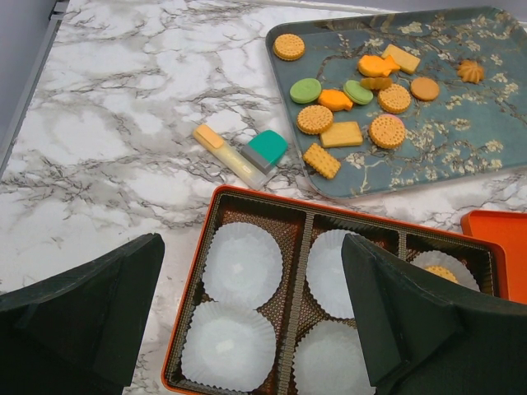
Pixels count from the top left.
Prompt: Say left or right: where is the gripper relative to the round orange cookie located at [394, 98] in the picture?
Response: left

Prompt: Answer right or left: where is the round orange cookie located at [394, 98] relative to the orange lid located at [504, 228] in the photo?
Response: left

